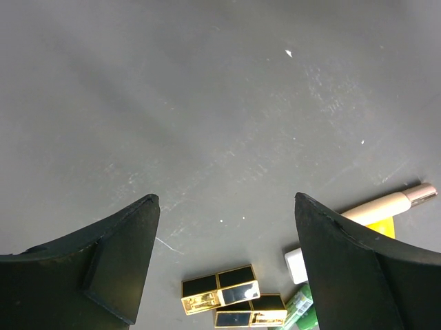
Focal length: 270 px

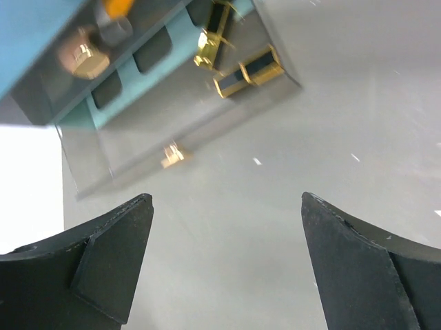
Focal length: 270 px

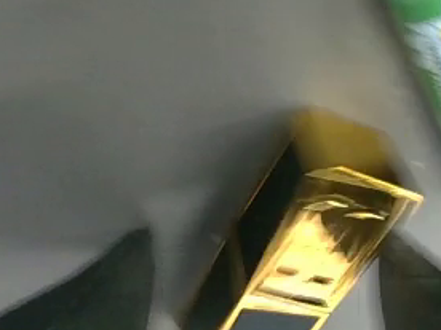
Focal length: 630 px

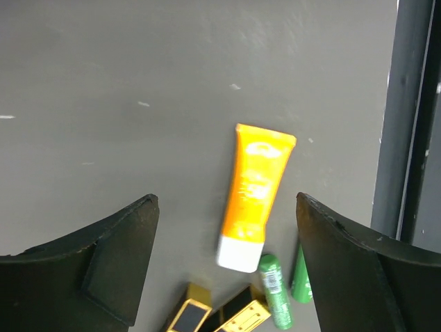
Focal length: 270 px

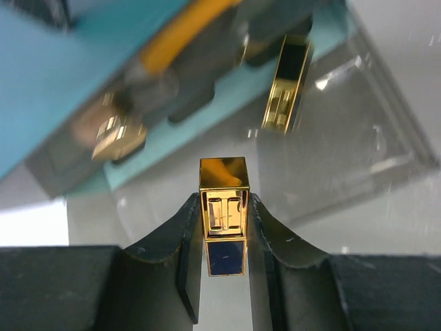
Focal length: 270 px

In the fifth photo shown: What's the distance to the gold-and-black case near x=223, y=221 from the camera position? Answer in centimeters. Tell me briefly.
Looks like 13.7 cm.
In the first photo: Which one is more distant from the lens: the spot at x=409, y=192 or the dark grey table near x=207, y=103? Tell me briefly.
Farther: the spot at x=409, y=192
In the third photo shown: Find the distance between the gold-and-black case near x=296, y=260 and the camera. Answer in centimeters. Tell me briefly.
Approximately 12.7 cm.
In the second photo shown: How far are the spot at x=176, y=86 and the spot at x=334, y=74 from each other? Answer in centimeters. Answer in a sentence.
I'd say 20.6 cm.
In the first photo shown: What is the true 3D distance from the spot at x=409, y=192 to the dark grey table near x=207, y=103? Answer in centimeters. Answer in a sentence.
I get 21.2 cm.
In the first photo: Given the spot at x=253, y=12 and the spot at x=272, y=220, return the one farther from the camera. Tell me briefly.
Farther: the spot at x=272, y=220
